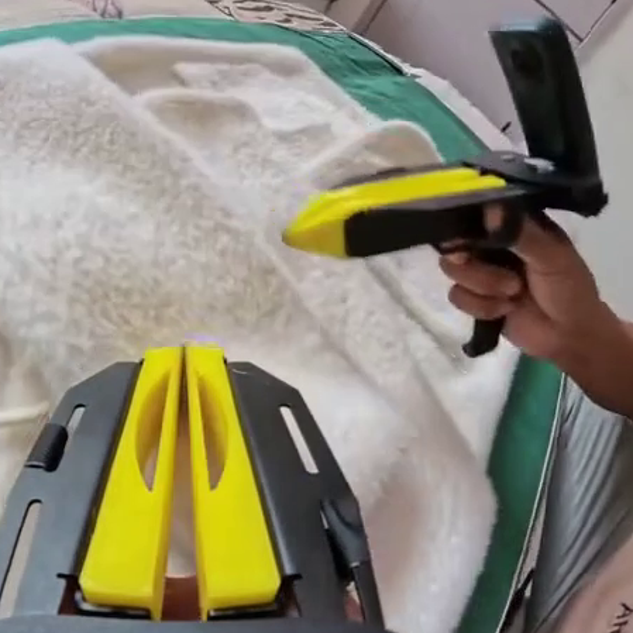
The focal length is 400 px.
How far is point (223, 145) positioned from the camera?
343mm

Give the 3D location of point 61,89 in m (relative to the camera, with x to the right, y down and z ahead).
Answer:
(-0.166, -0.170, 0.217)

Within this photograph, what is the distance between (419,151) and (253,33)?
382 millimetres

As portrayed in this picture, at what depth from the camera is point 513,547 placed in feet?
1.033

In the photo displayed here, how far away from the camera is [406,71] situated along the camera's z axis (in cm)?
100.3

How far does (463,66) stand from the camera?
213.2cm

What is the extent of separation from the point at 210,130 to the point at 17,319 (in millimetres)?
268

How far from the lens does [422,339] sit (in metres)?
0.366

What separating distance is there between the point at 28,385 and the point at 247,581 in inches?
6.29

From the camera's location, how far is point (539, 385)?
1.567ft

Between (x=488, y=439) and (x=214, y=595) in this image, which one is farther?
(x=488, y=439)

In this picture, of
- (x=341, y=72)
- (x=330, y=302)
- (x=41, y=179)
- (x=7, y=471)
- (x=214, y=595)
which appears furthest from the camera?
(x=341, y=72)

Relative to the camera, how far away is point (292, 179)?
0.353m

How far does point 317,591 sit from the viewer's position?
6.0cm

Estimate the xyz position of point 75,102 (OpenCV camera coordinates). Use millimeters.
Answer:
(-154, -156, 219)

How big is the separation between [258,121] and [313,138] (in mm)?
77

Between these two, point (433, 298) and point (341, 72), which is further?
point (341, 72)

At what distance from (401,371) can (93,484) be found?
0.262 meters

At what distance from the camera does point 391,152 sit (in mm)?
459

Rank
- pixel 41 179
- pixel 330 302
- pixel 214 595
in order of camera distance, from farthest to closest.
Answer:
pixel 330 302, pixel 41 179, pixel 214 595

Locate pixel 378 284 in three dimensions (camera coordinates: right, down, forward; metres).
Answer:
(0.056, -0.029, 0.360)

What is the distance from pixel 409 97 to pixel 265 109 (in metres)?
0.563
